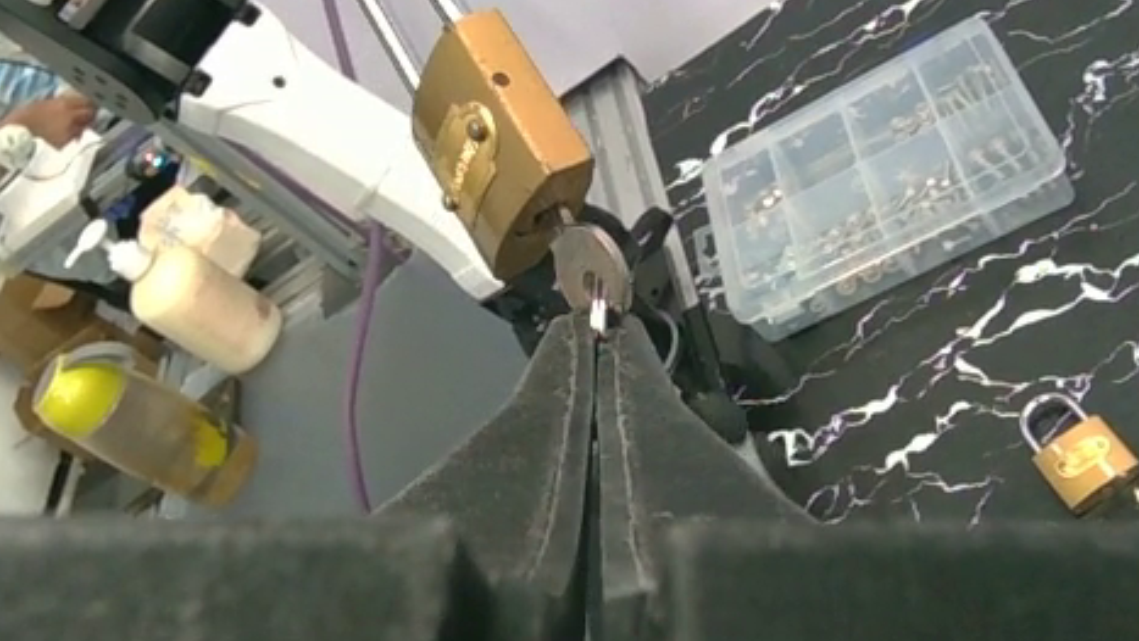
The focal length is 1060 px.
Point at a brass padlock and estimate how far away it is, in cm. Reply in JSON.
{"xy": [1086, 466], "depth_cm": 47.3}
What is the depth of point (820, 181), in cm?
64.6
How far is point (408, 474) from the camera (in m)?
0.763
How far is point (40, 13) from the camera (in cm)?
49.4
